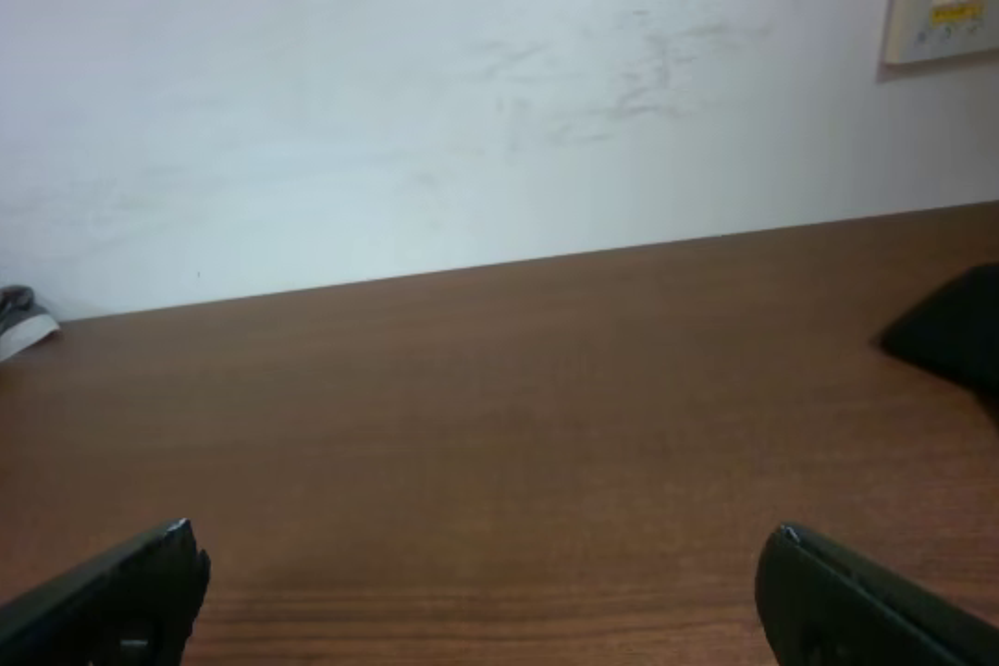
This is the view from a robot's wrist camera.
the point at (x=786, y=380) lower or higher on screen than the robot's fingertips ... higher
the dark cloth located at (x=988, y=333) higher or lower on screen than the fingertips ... higher
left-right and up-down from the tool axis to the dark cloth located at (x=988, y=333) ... right: 12.6 inches, down: 3.4 inches
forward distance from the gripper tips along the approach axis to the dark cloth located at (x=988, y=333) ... 10.7 inches
